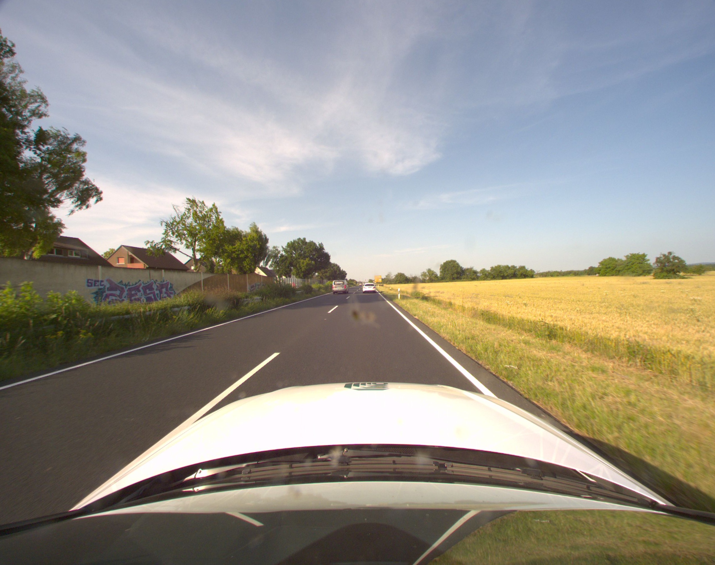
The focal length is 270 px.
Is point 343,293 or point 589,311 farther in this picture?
point 343,293

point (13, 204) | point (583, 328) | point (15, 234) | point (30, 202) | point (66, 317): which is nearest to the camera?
point (66, 317)

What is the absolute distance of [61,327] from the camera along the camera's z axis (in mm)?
6121

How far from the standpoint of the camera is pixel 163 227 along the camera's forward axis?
127 ft

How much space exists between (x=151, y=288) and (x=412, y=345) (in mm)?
26886

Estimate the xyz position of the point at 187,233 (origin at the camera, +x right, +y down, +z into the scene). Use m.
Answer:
(-23.86, -6.40, 36.53)

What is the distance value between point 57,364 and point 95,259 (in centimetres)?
4953

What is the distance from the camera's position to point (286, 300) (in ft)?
66.4

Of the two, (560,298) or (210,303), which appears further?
(560,298)

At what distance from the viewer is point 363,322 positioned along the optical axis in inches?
414

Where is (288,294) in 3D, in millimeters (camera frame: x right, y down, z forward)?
(-6254, 1145, 22599)

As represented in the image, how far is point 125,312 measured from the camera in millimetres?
7839

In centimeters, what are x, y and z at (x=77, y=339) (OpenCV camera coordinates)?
(-663, 134, 622)

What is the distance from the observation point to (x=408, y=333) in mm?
7953

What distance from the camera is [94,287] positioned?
62.7 feet

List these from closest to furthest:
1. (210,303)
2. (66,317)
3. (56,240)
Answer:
(66,317), (210,303), (56,240)

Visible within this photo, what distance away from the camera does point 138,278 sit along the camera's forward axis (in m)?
22.9

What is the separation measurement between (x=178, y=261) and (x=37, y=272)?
50637 mm

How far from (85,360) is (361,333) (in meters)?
6.23

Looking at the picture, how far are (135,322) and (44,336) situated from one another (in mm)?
2227

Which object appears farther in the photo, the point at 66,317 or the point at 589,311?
the point at 589,311

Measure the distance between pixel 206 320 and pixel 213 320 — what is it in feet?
0.85

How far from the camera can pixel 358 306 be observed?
16.8 meters
